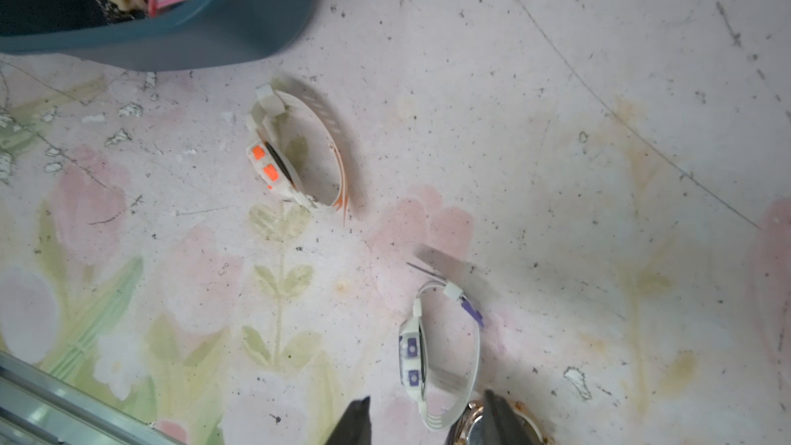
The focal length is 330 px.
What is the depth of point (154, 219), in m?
0.209
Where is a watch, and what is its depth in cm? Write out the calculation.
Location: (413, 348)
Edge pixels: (428, 427), (448, 280)
Size in pixels = √((448 − 428)² + (427 − 280)²) = 148 px
Physical size ≈ 7.0 cm
Depth = focal length × physical size / size in pixels = 330 × 7.0 / 148 = 15.6 cm
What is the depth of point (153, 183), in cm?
20.7
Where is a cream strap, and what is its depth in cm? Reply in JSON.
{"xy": [271, 163], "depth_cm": 15.6}
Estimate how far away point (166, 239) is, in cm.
20.9
